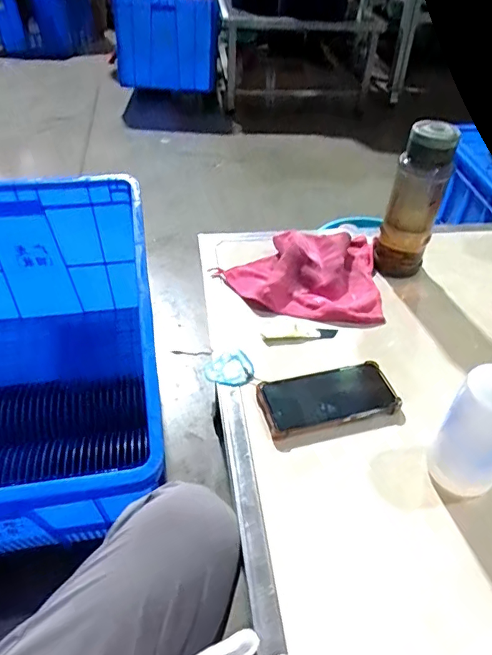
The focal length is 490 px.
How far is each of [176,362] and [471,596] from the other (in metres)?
0.939

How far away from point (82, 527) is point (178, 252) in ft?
3.450

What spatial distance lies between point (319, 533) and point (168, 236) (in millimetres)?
1371

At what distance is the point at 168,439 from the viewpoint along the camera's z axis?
111.3 cm

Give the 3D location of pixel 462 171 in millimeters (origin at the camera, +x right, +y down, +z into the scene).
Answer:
(590, -426, 1344)

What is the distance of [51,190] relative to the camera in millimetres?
908

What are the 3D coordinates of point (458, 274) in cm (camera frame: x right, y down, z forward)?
(34.9, -8.7, 81.0)

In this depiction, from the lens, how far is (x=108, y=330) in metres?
1.245

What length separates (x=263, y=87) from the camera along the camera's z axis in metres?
2.622

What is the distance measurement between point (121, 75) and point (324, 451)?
2324 millimetres

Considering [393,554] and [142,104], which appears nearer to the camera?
[393,554]

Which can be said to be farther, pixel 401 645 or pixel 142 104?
pixel 142 104

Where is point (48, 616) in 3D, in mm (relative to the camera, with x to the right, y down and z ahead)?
(-169, 247, 422)

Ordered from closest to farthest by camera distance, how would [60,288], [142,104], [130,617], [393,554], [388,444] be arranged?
[130,617] → [393,554] → [388,444] → [60,288] → [142,104]

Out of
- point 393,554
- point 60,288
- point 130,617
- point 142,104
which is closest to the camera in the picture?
point 130,617

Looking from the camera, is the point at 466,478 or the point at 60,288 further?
the point at 60,288

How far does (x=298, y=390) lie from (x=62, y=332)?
83.2 centimetres

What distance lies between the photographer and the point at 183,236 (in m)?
1.739

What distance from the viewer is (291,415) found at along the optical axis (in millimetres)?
571

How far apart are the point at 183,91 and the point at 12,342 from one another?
1787mm

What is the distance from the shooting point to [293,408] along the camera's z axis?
22.69 inches

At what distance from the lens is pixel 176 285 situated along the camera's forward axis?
1.504 m

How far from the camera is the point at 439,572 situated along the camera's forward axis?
463 millimetres
